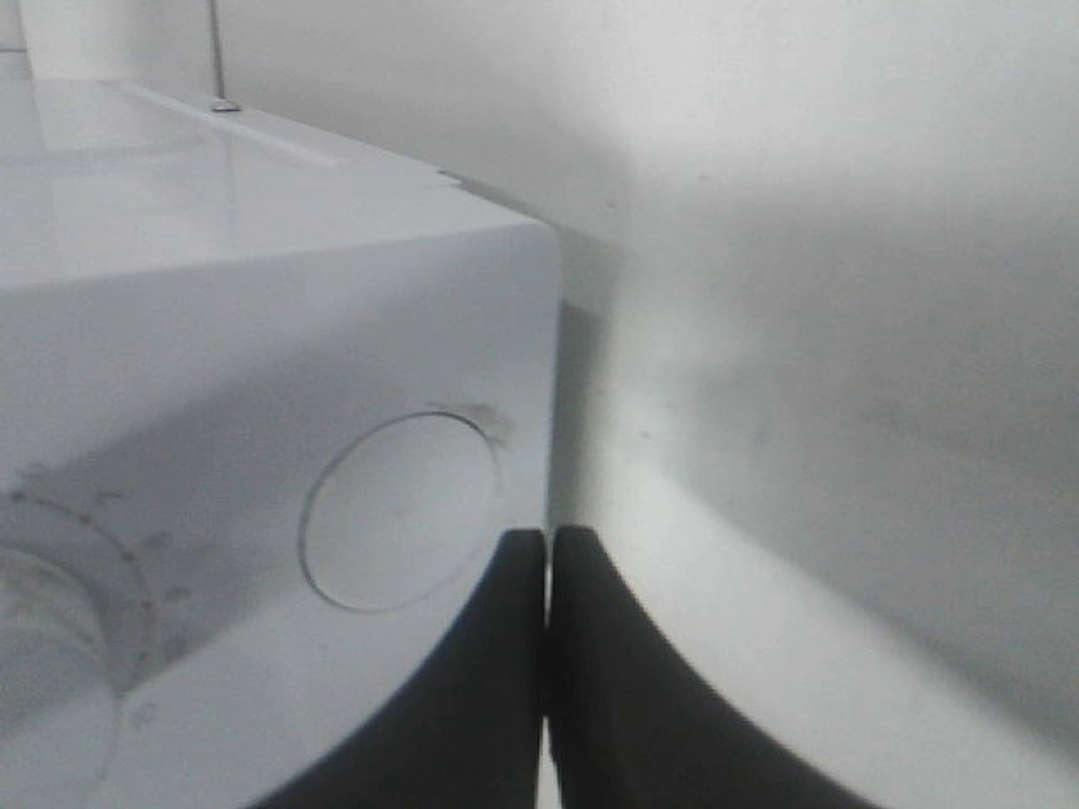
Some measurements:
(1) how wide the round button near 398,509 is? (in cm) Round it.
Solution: 4 cm
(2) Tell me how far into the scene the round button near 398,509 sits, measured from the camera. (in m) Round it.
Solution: 0.14 m
